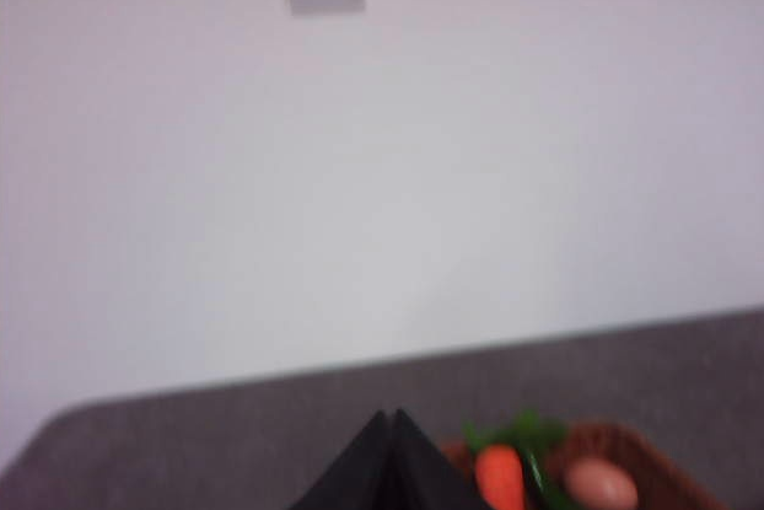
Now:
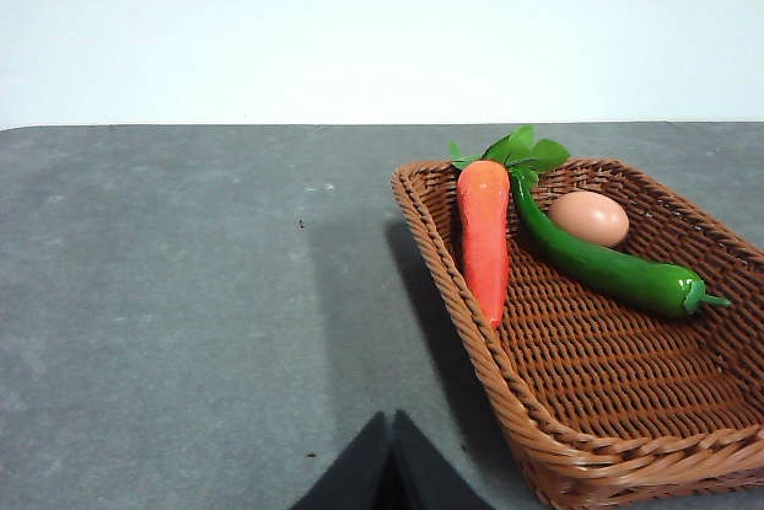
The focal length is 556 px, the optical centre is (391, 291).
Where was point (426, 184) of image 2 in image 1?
hidden
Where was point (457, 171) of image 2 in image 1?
[472, 454]
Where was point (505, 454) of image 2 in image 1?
out of view
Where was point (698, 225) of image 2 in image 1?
[698, 505]
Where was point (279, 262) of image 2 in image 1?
out of view
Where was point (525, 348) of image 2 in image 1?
out of view
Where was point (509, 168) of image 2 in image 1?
[519, 447]
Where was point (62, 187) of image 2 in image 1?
[120, 480]
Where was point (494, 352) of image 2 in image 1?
out of view
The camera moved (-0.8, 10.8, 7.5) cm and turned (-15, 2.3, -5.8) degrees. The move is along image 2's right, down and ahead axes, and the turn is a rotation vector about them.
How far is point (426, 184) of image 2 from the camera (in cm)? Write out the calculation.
Same point in image 1: hidden, so can't triangulate
Estimated depth ≈ 43.4 cm
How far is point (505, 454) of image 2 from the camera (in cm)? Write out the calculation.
Same point in image 1: out of view, so can't triangulate
Estimated depth ≈ 27.7 cm
